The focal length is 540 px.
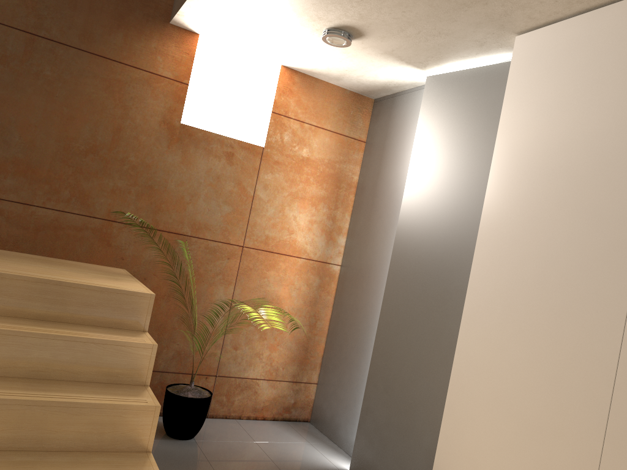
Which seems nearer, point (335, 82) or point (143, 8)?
point (143, 8)

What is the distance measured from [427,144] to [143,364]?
6.75 feet

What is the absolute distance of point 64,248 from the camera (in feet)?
10.8

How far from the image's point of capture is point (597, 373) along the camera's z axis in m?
1.98

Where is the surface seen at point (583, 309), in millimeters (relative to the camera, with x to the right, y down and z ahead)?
(1035, 287, 2079)

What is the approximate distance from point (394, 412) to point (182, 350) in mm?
1458

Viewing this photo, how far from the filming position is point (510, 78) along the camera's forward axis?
266 centimetres

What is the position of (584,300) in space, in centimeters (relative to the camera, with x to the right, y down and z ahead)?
(104, 25, 209)

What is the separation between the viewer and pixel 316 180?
403cm

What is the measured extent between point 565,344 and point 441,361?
3.00 feet

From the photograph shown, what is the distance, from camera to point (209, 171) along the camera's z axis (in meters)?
3.66

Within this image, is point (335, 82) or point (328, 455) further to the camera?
point (335, 82)

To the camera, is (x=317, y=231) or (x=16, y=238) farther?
(x=317, y=231)

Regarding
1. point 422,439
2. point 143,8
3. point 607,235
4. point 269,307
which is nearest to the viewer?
point 607,235

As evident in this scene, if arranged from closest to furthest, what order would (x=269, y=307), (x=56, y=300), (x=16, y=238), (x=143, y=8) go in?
(x=56, y=300)
(x=16, y=238)
(x=143, y=8)
(x=269, y=307)

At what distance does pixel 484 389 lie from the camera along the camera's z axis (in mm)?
2430

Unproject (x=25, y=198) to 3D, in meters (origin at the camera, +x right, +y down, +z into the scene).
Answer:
(-1.68, -0.21, 3.17)

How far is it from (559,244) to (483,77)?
49.4 inches

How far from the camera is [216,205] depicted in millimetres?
3692

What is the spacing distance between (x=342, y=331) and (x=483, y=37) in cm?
218

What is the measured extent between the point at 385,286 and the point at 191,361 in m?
1.42

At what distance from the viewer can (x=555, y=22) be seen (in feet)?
8.22

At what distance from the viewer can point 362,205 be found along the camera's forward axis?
406 cm
